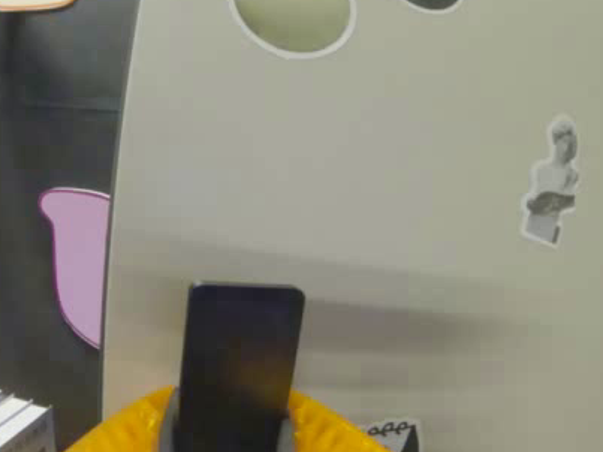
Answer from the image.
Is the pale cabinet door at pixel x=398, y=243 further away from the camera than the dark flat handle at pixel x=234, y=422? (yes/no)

Yes

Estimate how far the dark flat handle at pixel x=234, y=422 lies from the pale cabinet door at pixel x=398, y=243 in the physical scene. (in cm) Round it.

9

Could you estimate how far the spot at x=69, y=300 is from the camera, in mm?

688

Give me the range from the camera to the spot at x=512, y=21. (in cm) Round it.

18

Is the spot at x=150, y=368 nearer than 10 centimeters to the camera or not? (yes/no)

No

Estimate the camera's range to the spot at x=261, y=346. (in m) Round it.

0.12

